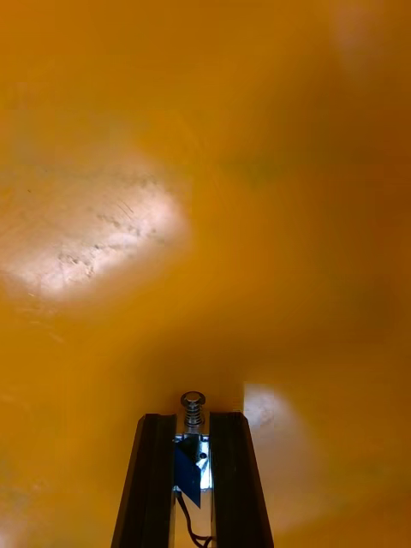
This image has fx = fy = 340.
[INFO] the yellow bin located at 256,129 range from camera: 83 mm
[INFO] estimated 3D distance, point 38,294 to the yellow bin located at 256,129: 75 mm
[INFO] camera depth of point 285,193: 87 mm
